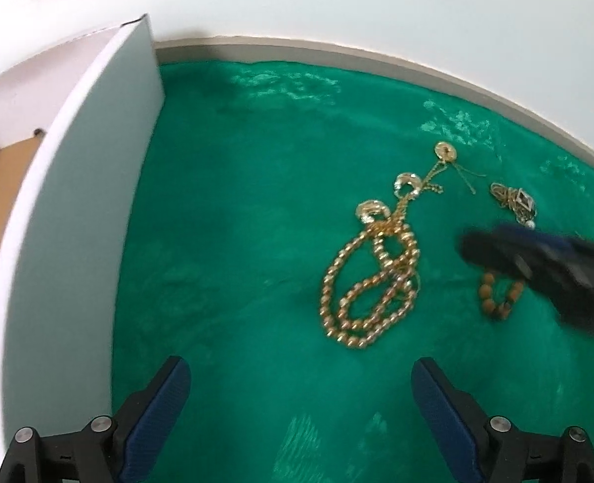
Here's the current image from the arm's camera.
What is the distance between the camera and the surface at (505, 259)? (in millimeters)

116

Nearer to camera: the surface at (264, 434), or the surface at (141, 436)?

surface at (141, 436)

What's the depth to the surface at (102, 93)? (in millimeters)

140

